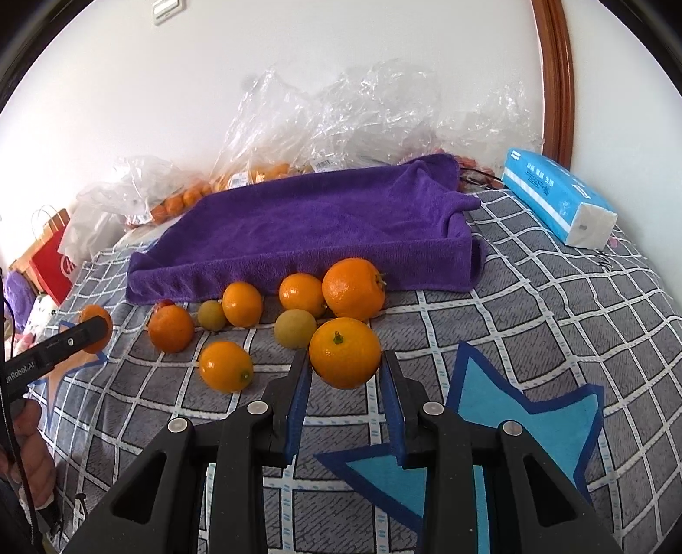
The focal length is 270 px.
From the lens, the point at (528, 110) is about 0.306m away.
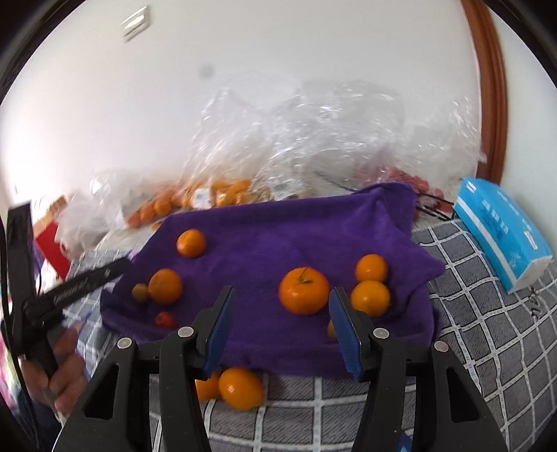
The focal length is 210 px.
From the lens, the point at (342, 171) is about 0.294m away.
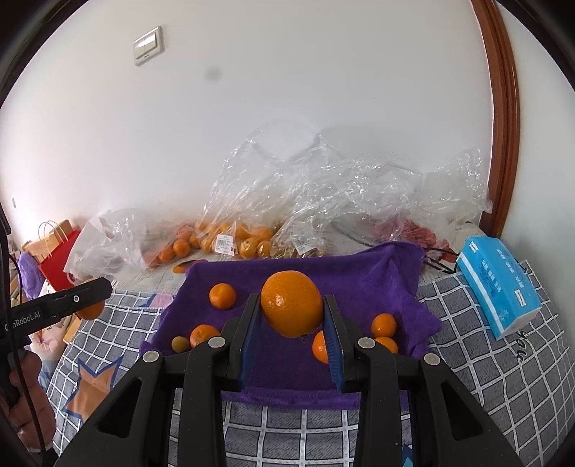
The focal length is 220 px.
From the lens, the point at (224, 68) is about 0.320m away.
